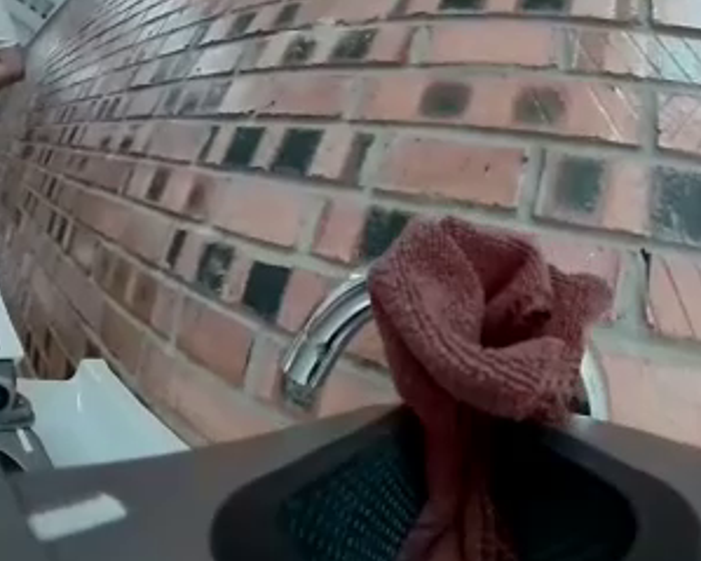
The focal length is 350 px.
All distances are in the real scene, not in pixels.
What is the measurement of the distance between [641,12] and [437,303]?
0.31 metres

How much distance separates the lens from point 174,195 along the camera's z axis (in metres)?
0.42

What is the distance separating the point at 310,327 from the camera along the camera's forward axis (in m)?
0.17

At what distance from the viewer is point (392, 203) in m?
0.26

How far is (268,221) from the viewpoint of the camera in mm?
325

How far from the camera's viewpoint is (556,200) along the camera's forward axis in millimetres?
196

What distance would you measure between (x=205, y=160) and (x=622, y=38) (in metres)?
0.43

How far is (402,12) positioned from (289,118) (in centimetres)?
15.3

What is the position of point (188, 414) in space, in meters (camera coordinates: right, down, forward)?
(-0.159, 0.128, 0.348)

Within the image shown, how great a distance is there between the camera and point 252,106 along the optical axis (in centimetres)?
37.4

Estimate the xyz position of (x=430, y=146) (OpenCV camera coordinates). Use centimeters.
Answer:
(5.6, -10.1, 25.1)

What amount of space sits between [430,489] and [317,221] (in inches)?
8.98

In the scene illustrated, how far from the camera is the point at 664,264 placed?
155 mm

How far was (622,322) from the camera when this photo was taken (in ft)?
0.55

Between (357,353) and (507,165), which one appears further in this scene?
(357,353)

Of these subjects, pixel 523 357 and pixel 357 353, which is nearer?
pixel 523 357

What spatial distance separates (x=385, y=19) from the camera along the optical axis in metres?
0.30

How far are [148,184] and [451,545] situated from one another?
508mm

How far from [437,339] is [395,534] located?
61 millimetres

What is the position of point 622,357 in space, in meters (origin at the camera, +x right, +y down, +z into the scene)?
(0.152, 0.051, 0.164)

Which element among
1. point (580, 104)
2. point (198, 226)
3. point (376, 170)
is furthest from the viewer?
point (198, 226)

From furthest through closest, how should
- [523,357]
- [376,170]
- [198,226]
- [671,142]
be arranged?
[198,226] > [376,170] > [671,142] > [523,357]
